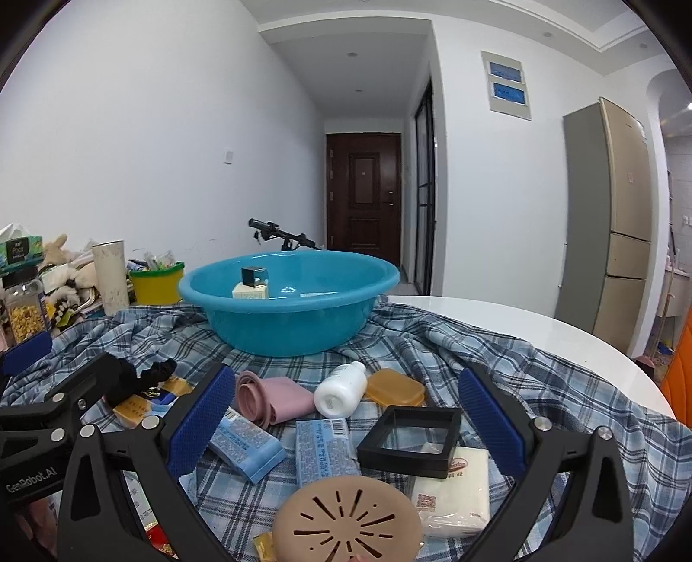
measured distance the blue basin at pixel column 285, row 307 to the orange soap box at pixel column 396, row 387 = 138 millimetres
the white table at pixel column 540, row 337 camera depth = 372 millimetres
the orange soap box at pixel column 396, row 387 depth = 255 millimetres
